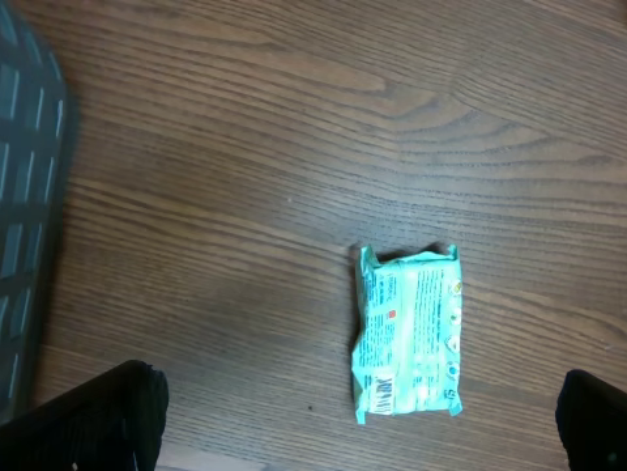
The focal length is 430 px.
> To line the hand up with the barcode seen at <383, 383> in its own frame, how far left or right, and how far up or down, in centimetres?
Move the gripper 2 centimetres right and 15 centimetres down.
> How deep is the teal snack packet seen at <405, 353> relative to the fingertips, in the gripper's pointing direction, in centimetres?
15 centimetres or so.
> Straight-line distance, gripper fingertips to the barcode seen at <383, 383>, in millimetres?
That's about 206 millimetres.
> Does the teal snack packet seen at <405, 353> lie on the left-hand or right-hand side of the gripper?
Confirmed: right.
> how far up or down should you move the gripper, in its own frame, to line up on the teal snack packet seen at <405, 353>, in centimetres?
Move the gripper 13 centimetres down.
